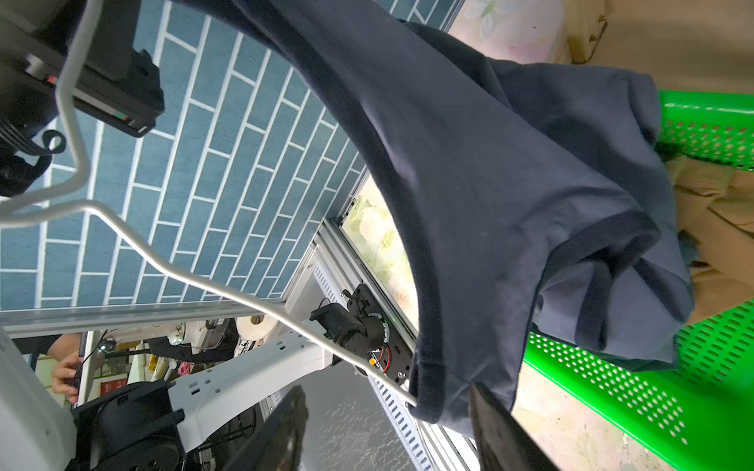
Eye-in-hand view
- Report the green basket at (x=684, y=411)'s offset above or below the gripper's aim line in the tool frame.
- Down by 0.154 m
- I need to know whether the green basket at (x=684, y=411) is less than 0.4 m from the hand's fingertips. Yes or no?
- Yes
